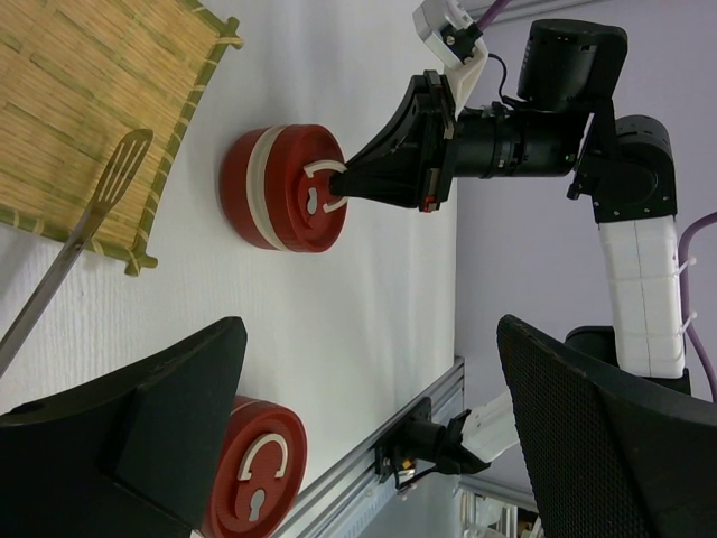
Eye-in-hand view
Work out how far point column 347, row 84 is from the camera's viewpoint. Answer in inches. 21.5 inches
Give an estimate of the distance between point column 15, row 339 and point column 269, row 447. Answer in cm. 20.7 centimeters
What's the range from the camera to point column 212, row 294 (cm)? 38.8 centimeters
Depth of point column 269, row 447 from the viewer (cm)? 37.4 centimeters
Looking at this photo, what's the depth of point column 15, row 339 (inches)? 9.8 inches
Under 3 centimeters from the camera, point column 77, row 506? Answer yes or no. No
